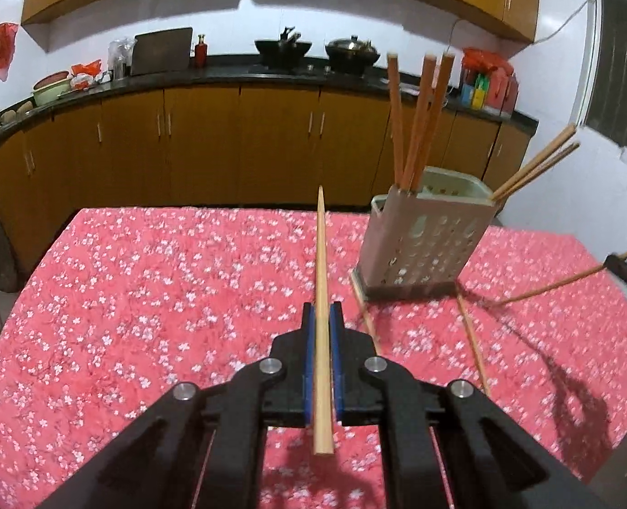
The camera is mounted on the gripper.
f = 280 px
Q1. Please tell me the depth of point (485, 256) as seen from the camera. Answer in mm. Roughly is fine. Just the number.
A1. 417

Q2. Looking at this photo, what's the depth of point (187, 102)? Answer in mm. Roughly is fine. Just the number.
A2. 1084

Q3. I want to know how far point (269, 385) is from the camera. Answer in mm. Roughly is fine. Just the number.
A3. 73

Q4. Point (493, 166) — depth? Answer in mm. Roughly is fine. Just the number.
A4. 1555

Q5. Find out if point (142, 141) is farther than 2100 millimetres from the camera
Return a boolean.
A5. false

Q6. Estimate the camera's range to point (117, 158). Answer in mm. Roughly is fine. Just the number.
A6. 1169

